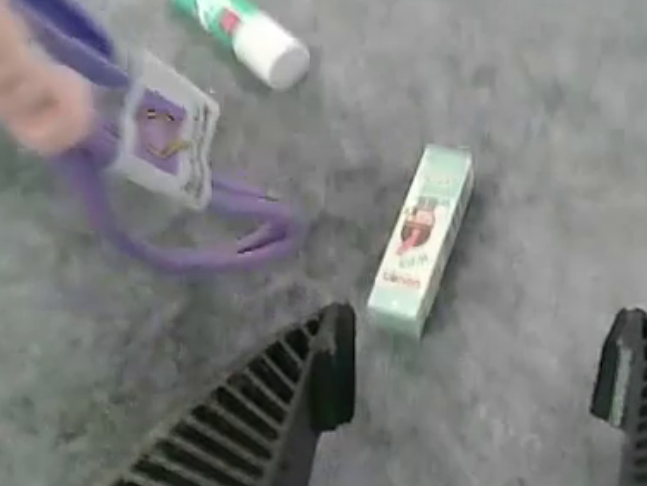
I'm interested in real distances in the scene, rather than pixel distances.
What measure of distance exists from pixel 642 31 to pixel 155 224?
0.611ft

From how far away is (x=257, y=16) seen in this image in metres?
0.28

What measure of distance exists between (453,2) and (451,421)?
160 millimetres

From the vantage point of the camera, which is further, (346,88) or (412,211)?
(346,88)

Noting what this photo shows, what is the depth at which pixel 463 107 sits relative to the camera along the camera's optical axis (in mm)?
268

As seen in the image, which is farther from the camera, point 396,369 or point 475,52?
point 475,52

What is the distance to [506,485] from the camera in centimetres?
21.0

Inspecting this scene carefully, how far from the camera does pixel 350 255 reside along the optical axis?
0.820ft

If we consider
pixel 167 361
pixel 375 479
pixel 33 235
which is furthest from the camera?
pixel 33 235

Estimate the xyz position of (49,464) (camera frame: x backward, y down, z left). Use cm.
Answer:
(-23.8, 6.2, 7.6)

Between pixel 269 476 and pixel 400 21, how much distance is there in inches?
9.06

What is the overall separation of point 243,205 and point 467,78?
9.1cm

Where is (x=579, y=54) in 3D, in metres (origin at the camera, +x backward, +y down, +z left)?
(-0.270, -0.068, -0.093)

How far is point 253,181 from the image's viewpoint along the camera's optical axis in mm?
269

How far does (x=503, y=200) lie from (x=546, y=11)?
8.5 centimetres

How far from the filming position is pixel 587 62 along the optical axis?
10.53 inches

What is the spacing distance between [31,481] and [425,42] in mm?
190

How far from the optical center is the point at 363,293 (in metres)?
0.24

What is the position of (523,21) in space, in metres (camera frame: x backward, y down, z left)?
(-0.281, -0.083, -0.075)

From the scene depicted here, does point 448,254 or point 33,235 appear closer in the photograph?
point 448,254

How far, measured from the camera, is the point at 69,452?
0.24 metres

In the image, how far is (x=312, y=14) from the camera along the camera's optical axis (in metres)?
0.30

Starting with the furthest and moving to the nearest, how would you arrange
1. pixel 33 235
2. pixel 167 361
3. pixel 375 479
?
pixel 33 235
pixel 167 361
pixel 375 479
